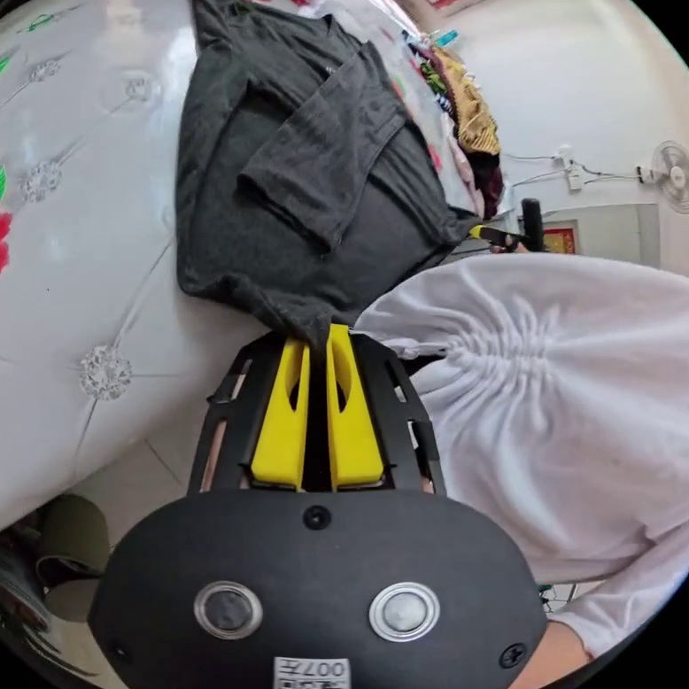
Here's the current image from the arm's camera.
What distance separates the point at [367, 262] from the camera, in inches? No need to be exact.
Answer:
12
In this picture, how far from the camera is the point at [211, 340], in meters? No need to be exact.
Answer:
0.18
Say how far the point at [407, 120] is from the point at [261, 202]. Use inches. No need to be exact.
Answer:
18
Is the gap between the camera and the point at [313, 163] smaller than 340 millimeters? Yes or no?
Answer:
Yes.
